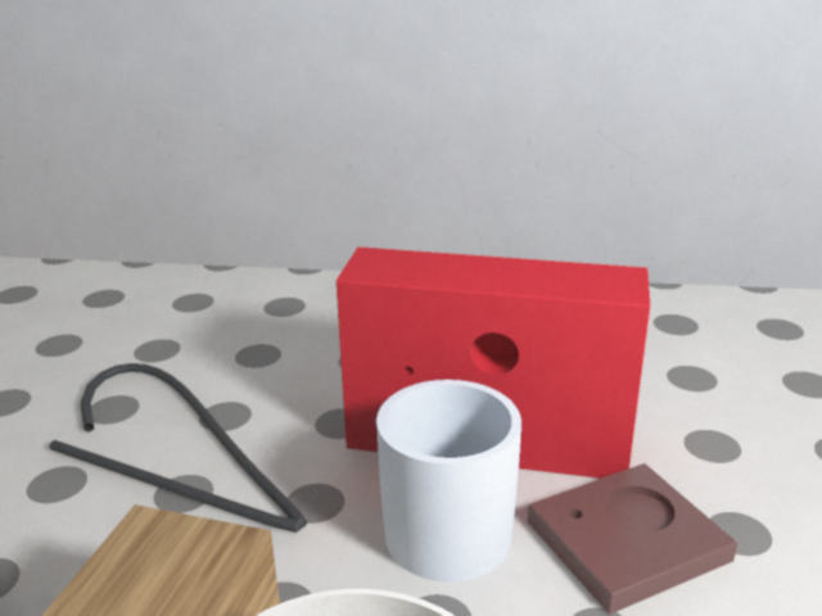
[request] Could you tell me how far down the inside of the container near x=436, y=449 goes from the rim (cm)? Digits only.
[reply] 5.4
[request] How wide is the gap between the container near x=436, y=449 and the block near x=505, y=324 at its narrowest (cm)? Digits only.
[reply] 2.1
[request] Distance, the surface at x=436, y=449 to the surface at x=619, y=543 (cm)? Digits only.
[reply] 8.3
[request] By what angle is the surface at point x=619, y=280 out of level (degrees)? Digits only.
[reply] 0
